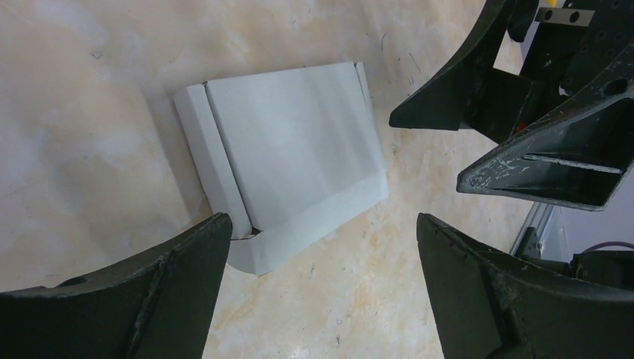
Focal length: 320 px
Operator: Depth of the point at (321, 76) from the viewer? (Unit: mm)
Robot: around 206mm
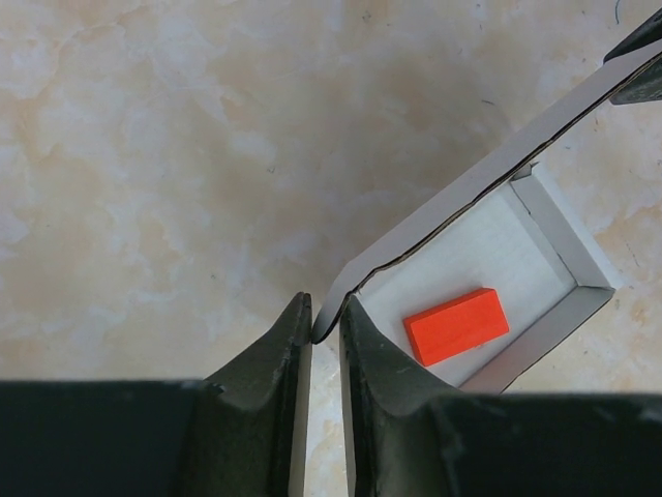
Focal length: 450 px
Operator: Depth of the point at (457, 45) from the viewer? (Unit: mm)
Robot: around 253mm
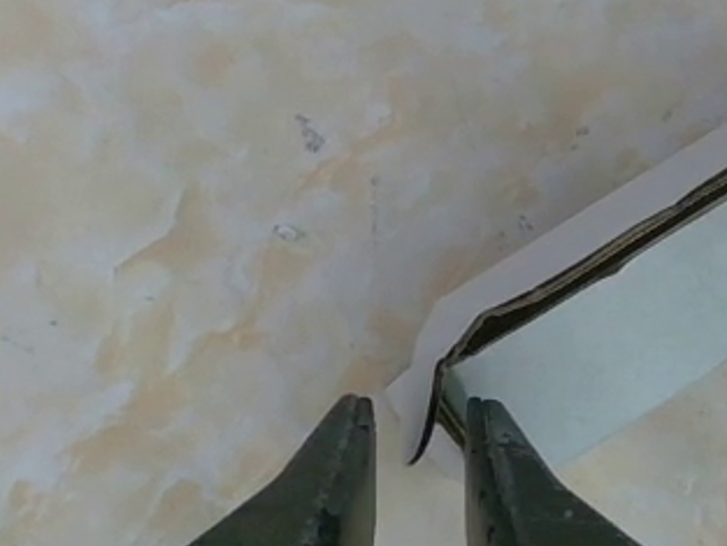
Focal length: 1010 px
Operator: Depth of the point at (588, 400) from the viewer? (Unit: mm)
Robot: around 158mm
